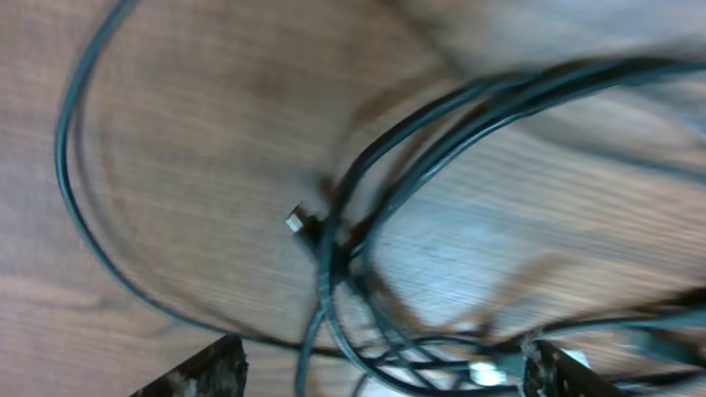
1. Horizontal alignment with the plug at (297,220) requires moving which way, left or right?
left
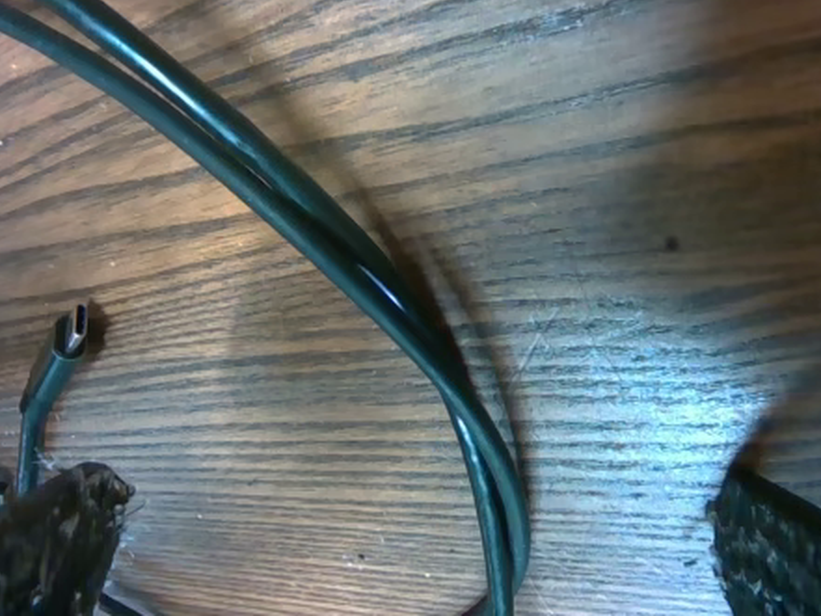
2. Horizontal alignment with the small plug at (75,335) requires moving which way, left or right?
left
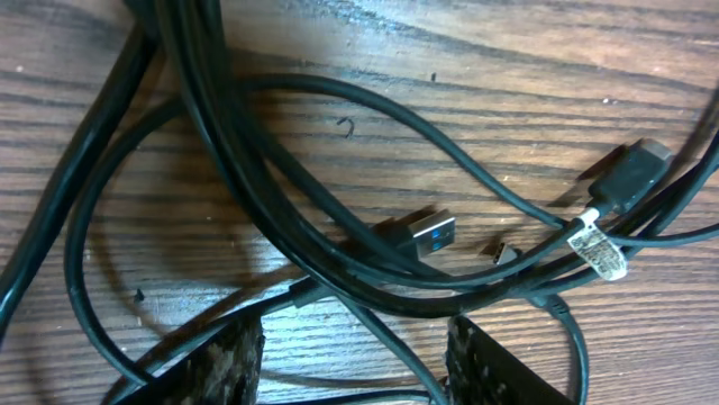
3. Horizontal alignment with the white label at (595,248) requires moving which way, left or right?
right
